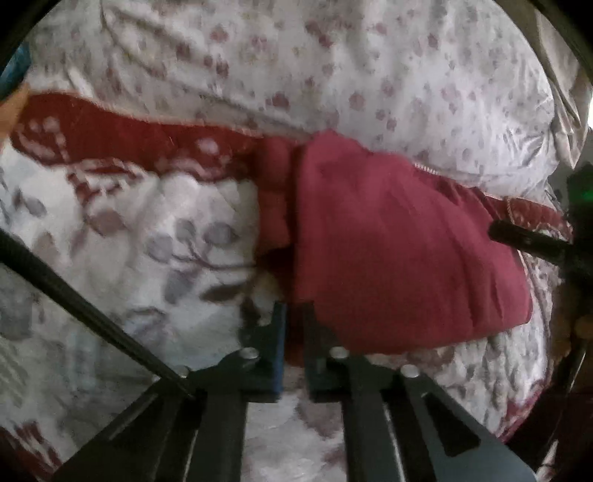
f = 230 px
| pixel (196, 310) depth value | 13.8 centimeters |
| estimated 3D distance, pixel (386, 182) to pixel (283, 86) | 19.4 centimeters |
| estimated depth of pixel (182, 240) | 16.2 centimeters |
| deeper object, pixel (203, 254) vs pixel (386, 182) | pixel (386, 182) |
| straight-line distance pixel (139, 311) to pixel (196, 310) | 4.0 centimeters |
| depth of pixel (139, 311) | 11.9 centimeters |
| farther target (pixel (437, 367), pixel (283, 86)) | pixel (283, 86) |
